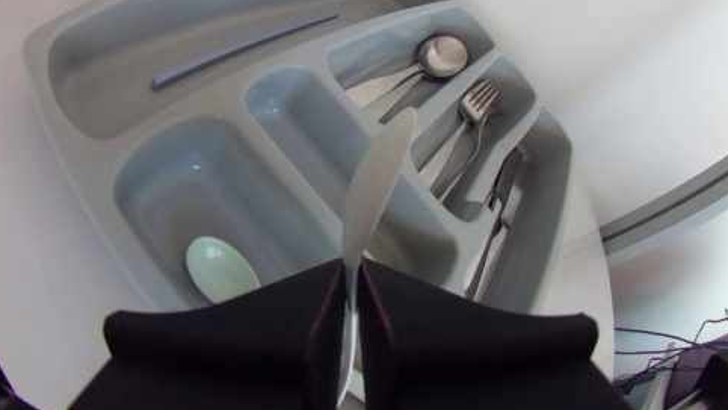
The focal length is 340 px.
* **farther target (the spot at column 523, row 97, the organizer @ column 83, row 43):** The spot at column 523, row 97.
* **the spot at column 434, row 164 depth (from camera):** 9.7 in.
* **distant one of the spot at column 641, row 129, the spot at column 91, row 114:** The spot at column 641, row 129.
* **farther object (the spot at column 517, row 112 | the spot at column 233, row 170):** The spot at column 517, row 112.
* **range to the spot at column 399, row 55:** 11.1 in.
